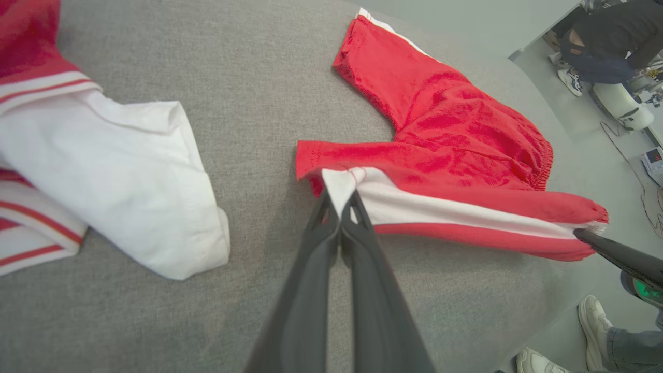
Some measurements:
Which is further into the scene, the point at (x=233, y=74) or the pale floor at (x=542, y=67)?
The pale floor at (x=542, y=67).
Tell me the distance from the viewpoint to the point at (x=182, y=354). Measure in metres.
0.131 metres.
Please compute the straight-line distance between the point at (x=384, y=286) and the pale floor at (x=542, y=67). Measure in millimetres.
2700 millimetres.
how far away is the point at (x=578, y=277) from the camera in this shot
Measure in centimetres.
33.0 centimetres.
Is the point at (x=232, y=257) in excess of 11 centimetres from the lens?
Yes.
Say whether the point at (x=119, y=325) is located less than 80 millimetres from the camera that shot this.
No.
